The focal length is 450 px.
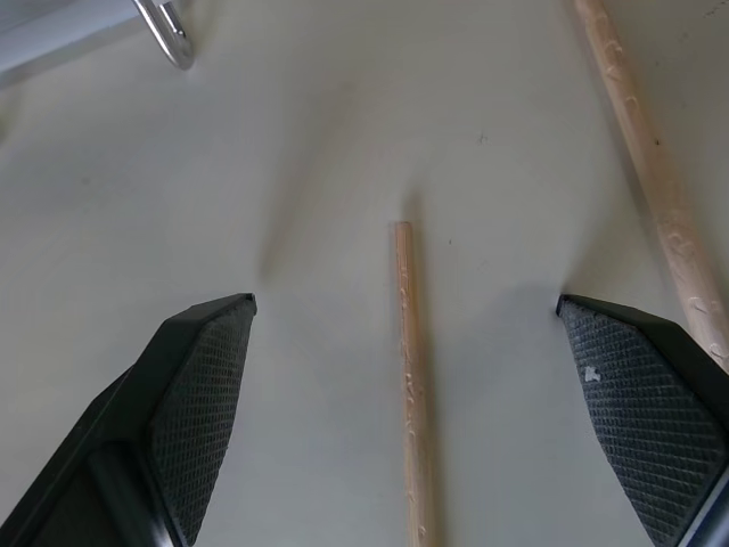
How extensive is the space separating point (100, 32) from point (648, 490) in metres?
0.17

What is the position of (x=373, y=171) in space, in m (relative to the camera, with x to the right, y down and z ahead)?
(0.002, -0.025, 0.111)

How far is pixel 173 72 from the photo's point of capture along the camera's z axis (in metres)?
0.12

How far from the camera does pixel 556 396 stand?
9.6 centimetres

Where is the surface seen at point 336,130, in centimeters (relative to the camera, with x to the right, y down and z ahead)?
(-0.7, -3.6, 11.4)

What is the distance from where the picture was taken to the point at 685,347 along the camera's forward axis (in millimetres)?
69

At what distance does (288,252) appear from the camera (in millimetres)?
111

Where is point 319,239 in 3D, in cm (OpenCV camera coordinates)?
(-1.1, -0.9, 11.0)

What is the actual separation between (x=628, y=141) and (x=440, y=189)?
4.2 cm

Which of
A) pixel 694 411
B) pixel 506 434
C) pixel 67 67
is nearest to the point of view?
pixel 694 411

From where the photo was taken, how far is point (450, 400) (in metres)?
0.10

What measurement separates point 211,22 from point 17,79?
65 mm

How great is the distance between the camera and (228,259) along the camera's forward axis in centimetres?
11.4

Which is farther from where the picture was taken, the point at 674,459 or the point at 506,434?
the point at 506,434

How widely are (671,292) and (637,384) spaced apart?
3.3 cm

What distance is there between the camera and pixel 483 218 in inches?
4.12

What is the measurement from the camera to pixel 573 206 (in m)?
0.10

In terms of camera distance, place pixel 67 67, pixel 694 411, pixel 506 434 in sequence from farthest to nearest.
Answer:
pixel 67 67 > pixel 506 434 > pixel 694 411

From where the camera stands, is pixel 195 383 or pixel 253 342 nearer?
pixel 195 383

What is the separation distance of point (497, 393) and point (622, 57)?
0.262 feet

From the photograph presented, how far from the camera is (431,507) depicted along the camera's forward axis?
9.5cm

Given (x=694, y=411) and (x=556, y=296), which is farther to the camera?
(x=556, y=296)

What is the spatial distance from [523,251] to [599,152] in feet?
0.09
